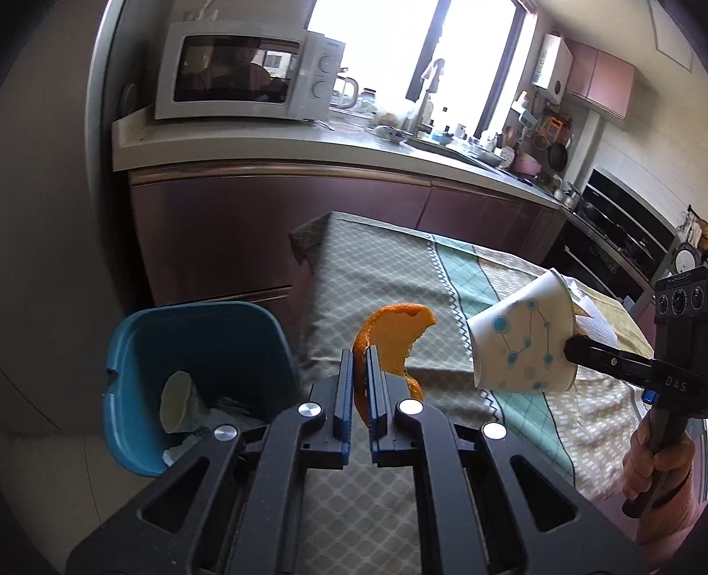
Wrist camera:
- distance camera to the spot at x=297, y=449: 0.062 m.
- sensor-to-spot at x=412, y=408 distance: 0.078 m.
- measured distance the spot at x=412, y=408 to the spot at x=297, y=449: 0.037 m.
